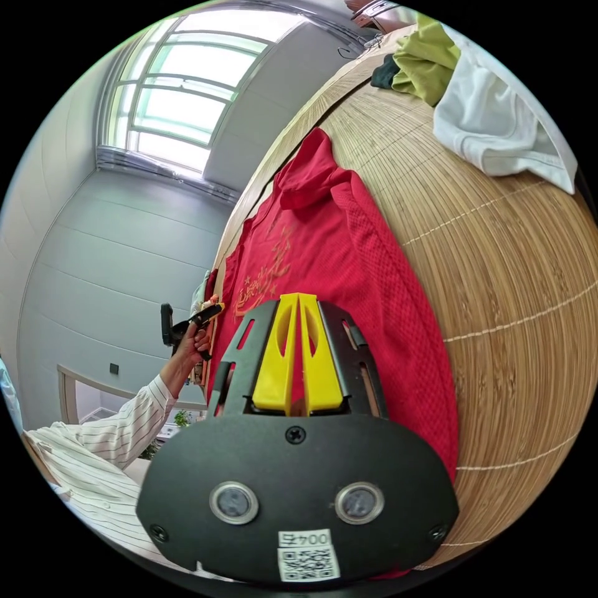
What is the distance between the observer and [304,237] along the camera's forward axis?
24.0 cm

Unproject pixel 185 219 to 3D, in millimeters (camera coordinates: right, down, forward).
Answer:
(-1686, -1221, 2046)

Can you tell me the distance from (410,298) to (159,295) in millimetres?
2345

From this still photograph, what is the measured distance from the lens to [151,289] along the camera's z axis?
63.47 inches

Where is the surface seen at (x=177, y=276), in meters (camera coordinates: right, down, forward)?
(-1.550, -0.335, 1.851)

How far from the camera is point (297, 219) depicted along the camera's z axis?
0.906 feet

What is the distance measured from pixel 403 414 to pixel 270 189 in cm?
67.5

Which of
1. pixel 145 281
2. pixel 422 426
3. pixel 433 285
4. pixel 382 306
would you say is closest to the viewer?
pixel 422 426

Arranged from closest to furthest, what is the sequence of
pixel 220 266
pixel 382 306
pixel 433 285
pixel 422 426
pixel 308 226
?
1. pixel 422 426
2. pixel 433 285
3. pixel 382 306
4. pixel 308 226
5. pixel 220 266

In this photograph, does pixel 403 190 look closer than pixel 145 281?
Yes

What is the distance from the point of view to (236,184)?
2.218m

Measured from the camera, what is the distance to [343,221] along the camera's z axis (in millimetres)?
174

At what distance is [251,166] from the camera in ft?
6.355

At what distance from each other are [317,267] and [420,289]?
122 mm

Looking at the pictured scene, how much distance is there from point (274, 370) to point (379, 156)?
242 mm

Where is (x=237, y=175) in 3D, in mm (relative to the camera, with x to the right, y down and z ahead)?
(-931, -1890, 2082)

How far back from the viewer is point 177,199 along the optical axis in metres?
1.991

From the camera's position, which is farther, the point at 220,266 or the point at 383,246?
the point at 220,266

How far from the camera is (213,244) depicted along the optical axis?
2.265m

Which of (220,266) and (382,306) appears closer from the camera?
(382,306)

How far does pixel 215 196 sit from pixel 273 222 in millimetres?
2726

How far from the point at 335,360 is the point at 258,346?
0.121 ft

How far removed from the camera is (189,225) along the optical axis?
6.782 feet
